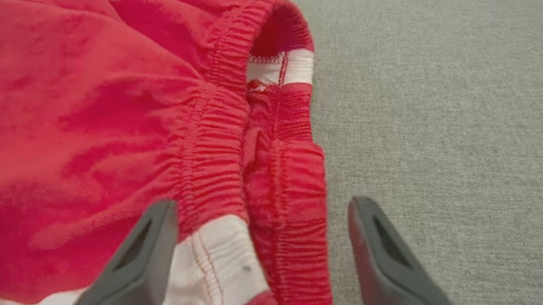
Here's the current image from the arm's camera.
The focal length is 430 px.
The camera depth at the spot at [27, 273] is 0.14 meters.
The depth of the spot at [59, 123] is 0.16 meters.
Looking through the camera, the spot at [520, 79] is about 0.22 meters away.
Of the spot at [108, 134] and the spot at [403, 88], the one in front from the camera's view is the spot at [108, 134].
Looking through the camera, the spot at [191, 280] is about 0.11 meters away.
In this image, the depth of the spot at [234, 233] is roughly 0.11 meters.
A straight line from the spot at [27, 273] to the spot at [108, 134] would be 0.05 meters long.
